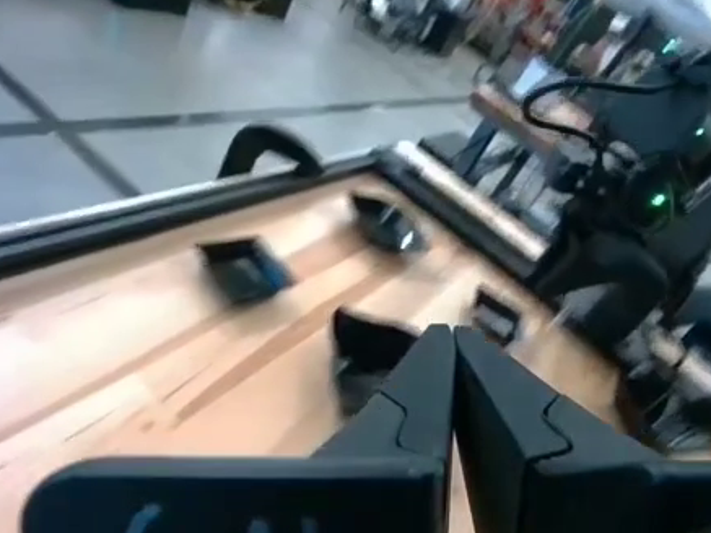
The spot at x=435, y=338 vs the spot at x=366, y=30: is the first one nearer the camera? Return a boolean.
True
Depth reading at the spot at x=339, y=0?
Approx. 556.3 centimetres
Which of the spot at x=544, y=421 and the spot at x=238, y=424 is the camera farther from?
The spot at x=238, y=424
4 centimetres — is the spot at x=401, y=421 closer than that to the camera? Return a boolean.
False
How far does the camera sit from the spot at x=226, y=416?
Approx. 33.4 centimetres
